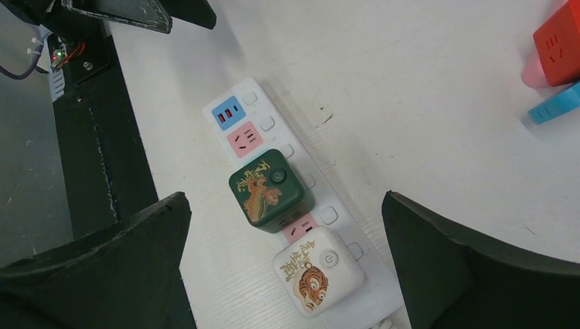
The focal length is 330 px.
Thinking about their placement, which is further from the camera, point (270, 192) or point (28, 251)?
point (28, 251)

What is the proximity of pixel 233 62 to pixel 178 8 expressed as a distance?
0.348 ft

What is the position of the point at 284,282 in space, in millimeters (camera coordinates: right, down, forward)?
(-4, 93, 265)

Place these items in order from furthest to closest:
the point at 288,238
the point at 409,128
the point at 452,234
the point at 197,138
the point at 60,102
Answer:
the point at 60,102 > the point at 197,138 > the point at 409,128 > the point at 288,238 > the point at 452,234

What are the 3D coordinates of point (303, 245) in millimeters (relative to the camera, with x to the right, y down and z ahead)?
(11, 65, 270)

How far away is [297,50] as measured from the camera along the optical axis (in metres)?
0.434

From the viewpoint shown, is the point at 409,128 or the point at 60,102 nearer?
the point at 409,128

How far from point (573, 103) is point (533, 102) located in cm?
8.1

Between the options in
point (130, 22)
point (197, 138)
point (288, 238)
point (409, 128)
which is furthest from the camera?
point (197, 138)

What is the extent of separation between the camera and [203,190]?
406mm

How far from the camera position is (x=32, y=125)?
515 millimetres

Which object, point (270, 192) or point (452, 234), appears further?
point (270, 192)

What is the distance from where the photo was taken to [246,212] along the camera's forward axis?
29.2 cm

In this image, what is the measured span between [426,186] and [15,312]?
13.50 inches

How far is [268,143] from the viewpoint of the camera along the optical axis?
37.1cm

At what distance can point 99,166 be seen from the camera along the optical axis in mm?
457

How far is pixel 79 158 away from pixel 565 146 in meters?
0.589

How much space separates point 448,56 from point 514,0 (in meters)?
0.105

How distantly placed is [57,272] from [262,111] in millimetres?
329

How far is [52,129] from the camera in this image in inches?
19.75

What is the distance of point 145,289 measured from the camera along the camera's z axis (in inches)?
4.13

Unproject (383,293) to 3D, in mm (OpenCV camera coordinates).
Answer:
(83, 114, 296)

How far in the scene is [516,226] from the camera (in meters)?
0.313
